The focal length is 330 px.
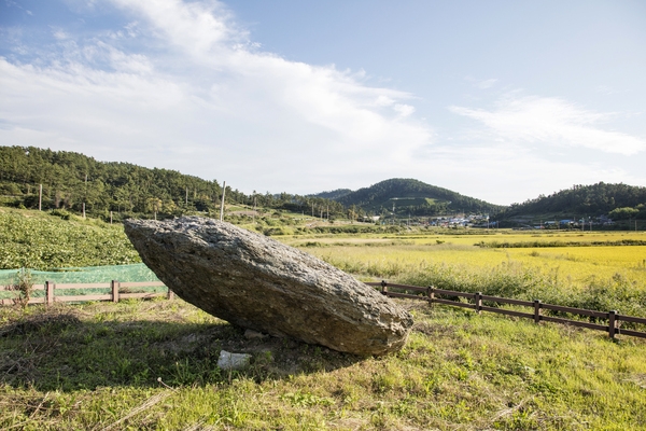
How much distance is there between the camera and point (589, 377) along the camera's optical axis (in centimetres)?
739

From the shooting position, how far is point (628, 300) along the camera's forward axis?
14.3 m

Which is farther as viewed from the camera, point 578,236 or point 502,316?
point 578,236

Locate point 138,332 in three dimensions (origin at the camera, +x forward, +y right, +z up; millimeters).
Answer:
(9156, -5105, -3230)

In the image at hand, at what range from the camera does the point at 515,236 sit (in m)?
59.9

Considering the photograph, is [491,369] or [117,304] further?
[117,304]

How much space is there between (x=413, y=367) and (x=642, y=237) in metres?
55.4

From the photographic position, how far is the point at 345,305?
7344mm

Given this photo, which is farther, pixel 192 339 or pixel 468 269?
pixel 468 269

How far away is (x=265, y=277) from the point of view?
23.5 feet

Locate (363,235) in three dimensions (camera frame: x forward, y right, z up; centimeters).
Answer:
(7675, 936, -462)

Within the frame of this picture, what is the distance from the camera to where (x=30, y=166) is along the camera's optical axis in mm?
75875

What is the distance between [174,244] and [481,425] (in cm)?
687

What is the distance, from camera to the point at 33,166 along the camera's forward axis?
251 feet

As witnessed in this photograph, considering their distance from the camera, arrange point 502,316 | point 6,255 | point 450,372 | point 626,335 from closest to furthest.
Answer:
point 450,372
point 626,335
point 502,316
point 6,255

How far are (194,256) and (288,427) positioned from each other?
12.8 ft

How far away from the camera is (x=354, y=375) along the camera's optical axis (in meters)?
7.21

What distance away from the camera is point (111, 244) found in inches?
995

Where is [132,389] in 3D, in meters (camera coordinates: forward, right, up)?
(6.12, -3.51, -3.22)

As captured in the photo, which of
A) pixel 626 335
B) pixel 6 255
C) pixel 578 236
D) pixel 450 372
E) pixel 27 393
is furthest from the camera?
pixel 578 236

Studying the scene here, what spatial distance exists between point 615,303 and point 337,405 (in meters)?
13.9

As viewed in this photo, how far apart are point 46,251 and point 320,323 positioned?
830 inches

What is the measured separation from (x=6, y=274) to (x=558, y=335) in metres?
19.9
